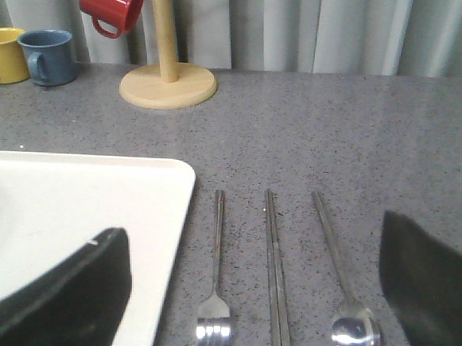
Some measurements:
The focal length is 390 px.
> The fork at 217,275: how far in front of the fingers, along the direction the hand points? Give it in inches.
6.7 inches more.
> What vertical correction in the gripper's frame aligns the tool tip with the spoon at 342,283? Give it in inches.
Shift 5.9 inches down.
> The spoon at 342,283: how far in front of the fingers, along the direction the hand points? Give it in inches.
6.7 inches more.
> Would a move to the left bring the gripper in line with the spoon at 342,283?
Nope.
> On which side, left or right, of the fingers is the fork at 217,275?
Should be left.
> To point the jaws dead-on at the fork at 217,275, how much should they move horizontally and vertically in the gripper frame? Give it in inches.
The gripper should go 1.3 inches left and 5.7 inches down.
